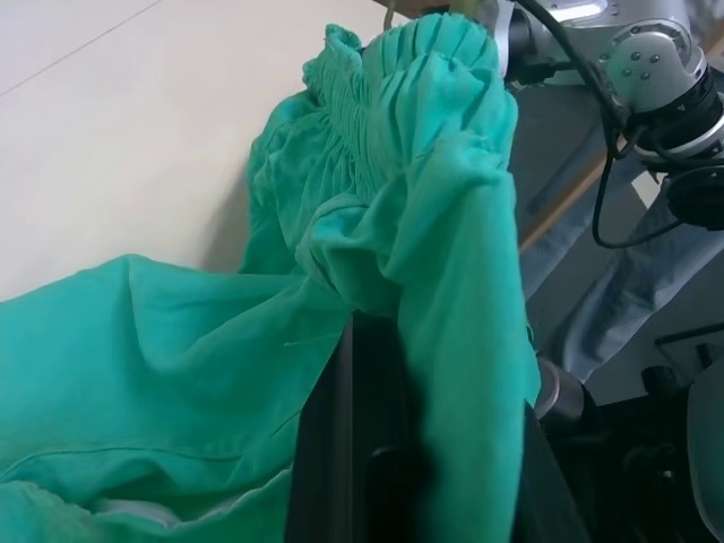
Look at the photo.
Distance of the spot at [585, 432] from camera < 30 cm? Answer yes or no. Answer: no
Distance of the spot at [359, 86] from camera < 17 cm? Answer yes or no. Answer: yes
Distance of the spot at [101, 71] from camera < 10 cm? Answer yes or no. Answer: no
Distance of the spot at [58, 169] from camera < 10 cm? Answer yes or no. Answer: no
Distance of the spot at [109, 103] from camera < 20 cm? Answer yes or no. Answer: no
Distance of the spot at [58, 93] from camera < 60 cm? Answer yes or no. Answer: yes
